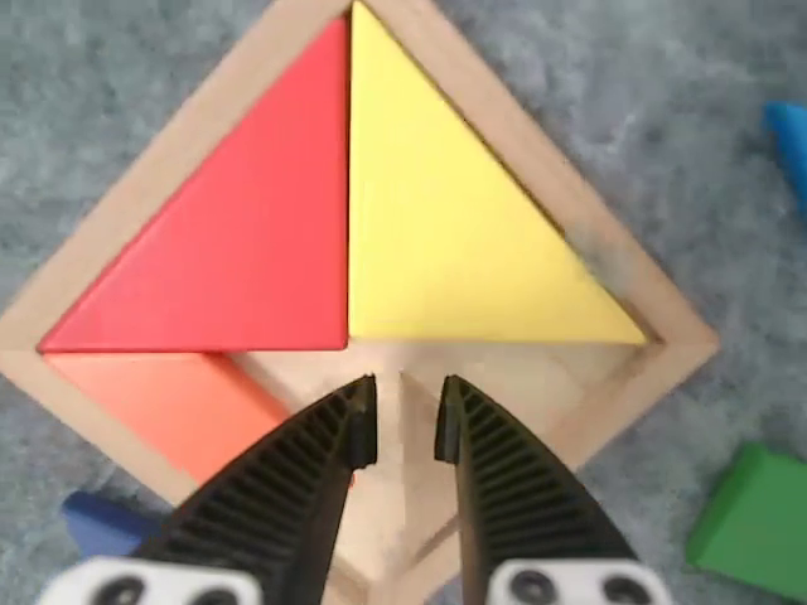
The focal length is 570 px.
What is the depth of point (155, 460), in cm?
14.2
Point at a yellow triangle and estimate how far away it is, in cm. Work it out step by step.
Location: (458, 257)
Endpoints: (349, 298), (503, 169)
Apparent span = √((503 - 349)² + (298 - 169)²) = 201 px
Real span ≈ 4.5 cm
Depth = focal length × real span / apparent span = 570 × 4.5 / 201 = 12.8 cm
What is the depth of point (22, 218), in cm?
13.5
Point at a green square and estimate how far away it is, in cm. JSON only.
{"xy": [749, 536], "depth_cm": 14.8}
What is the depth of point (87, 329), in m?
0.13
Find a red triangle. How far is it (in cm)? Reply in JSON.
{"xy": [236, 267], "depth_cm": 13.0}
